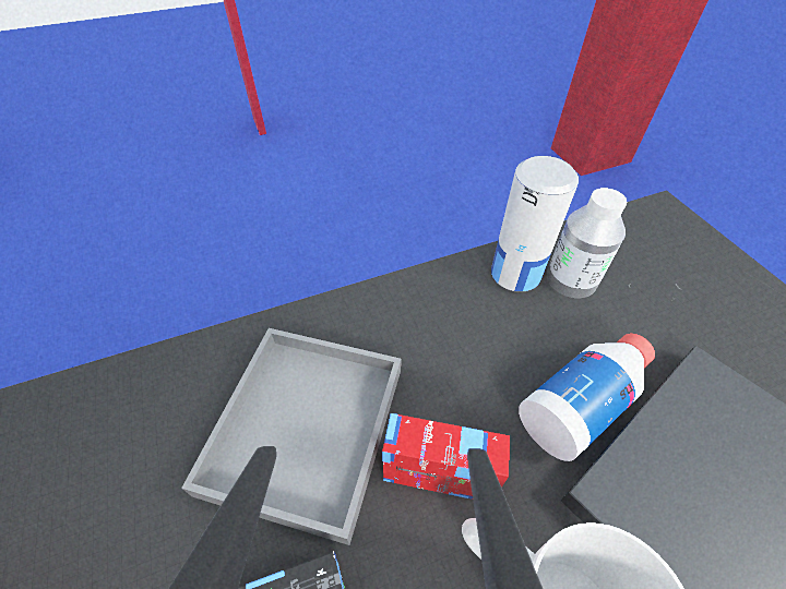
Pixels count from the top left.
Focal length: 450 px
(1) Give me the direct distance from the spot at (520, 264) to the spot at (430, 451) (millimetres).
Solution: 215 millimetres
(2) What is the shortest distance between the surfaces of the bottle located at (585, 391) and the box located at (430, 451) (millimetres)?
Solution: 42 millimetres
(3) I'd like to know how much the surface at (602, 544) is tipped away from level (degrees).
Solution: 87 degrees
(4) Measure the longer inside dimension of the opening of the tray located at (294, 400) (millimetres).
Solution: 137 millimetres
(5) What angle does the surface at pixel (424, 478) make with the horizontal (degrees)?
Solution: 90 degrees
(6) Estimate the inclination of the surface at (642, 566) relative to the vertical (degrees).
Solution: 2 degrees
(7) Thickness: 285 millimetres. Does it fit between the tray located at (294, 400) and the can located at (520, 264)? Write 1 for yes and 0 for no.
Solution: 0
